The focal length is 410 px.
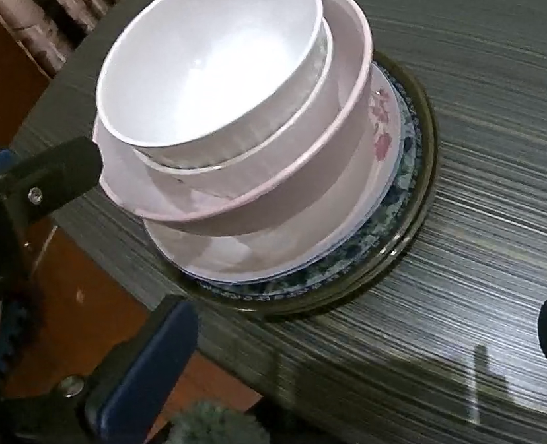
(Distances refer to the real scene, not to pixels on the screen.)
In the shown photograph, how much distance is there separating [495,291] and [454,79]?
5.54 inches

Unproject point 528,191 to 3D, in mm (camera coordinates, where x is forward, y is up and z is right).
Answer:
(190, 14, 137)

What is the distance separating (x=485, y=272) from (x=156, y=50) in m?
0.203

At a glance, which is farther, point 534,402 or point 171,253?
point 171,253

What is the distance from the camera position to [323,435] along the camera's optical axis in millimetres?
192

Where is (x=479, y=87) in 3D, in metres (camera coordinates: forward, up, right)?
(0.225, 0.085, 0.129)

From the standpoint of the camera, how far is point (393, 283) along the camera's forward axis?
0.673 feet

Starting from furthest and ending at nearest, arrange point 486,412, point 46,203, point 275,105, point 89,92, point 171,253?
point 89,92
point 171,253
point 486,412
point 275,105
point 46,203

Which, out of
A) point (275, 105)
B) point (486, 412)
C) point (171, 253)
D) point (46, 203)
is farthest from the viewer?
point (171, 253)

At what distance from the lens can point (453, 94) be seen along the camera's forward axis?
231 mm

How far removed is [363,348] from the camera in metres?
0.199

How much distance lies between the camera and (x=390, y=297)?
8.00 inches

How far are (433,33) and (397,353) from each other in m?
0.219

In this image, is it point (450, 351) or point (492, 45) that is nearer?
point (450, 351)

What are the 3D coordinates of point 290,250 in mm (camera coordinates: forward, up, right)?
(195, -14, 8)

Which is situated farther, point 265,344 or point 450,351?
point 265,344

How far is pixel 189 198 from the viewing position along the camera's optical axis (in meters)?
0.166

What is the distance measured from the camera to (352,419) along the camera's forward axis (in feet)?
0.618

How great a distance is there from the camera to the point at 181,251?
216 millimetres

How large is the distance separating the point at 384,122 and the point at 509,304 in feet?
0.383

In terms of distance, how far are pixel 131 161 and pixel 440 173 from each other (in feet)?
0.540

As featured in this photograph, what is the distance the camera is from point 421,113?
210 mm

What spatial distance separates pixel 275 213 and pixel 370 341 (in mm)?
90
